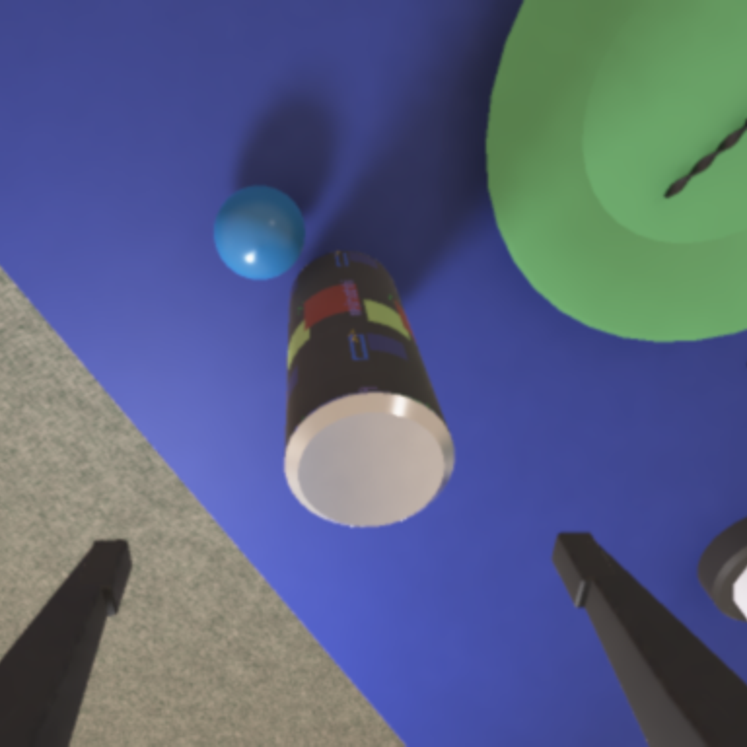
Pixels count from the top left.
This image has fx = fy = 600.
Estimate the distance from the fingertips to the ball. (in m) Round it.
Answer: 0.14
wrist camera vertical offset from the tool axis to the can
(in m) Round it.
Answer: 0.02 up
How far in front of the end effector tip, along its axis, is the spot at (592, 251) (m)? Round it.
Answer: 0.16
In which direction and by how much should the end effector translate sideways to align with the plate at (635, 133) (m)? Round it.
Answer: 0.13 to the right
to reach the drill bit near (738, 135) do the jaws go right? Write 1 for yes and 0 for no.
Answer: 1
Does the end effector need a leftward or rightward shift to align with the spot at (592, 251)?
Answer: right
